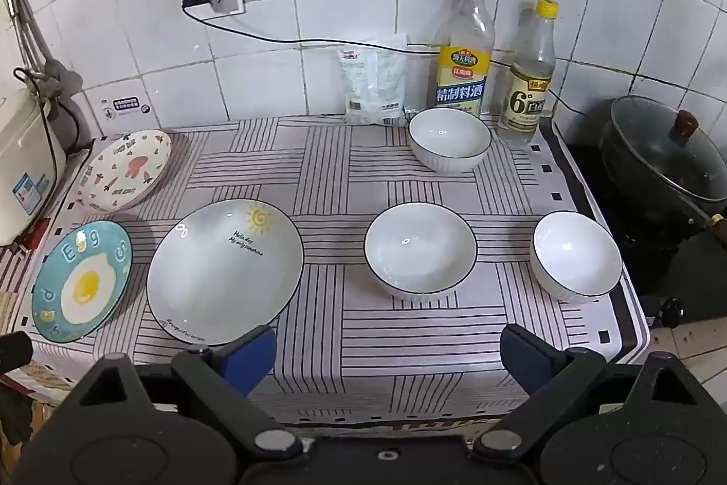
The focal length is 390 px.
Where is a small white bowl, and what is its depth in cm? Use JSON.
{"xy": [419, 248], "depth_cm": 44.7}
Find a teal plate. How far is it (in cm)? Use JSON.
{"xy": [83, 278], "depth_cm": 42.5}
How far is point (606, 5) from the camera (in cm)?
46.5
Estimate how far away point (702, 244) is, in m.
0.562
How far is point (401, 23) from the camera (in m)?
0.521
